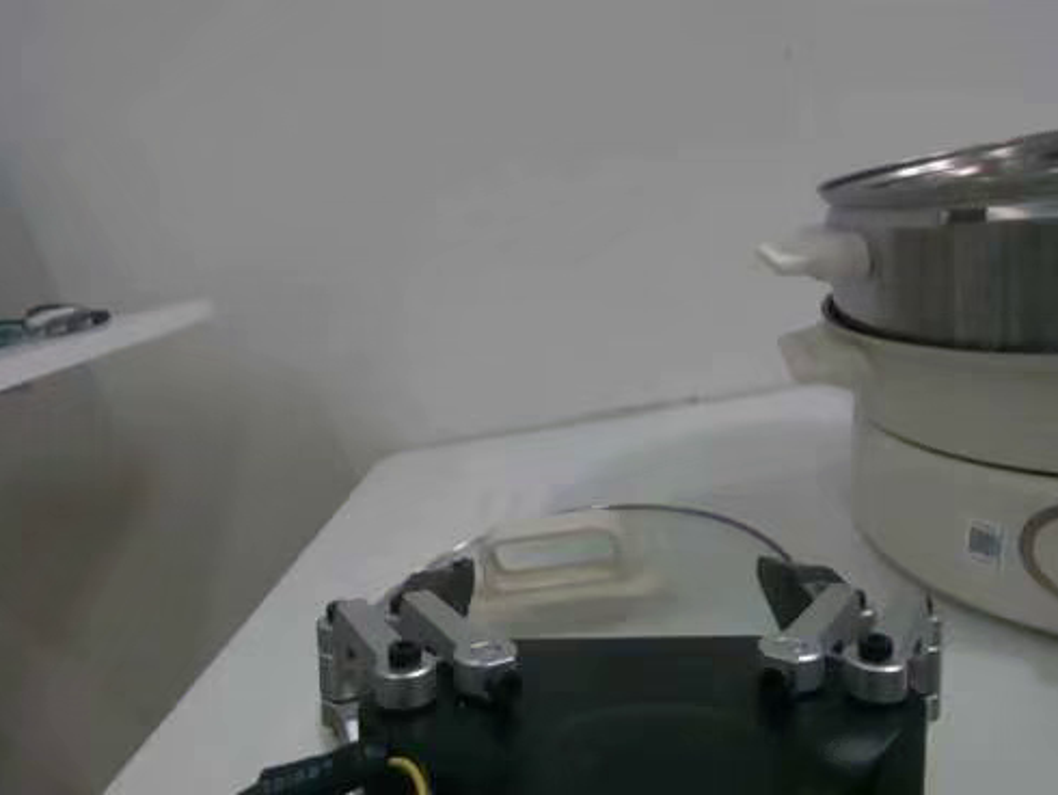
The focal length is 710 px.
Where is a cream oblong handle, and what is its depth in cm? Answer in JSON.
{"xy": [825, 251], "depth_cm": 36.6}
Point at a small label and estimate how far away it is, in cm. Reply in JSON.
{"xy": [985, 530], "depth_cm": 33.5}
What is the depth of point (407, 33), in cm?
67.8
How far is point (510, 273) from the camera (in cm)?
73.9
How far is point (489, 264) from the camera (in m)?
0.738
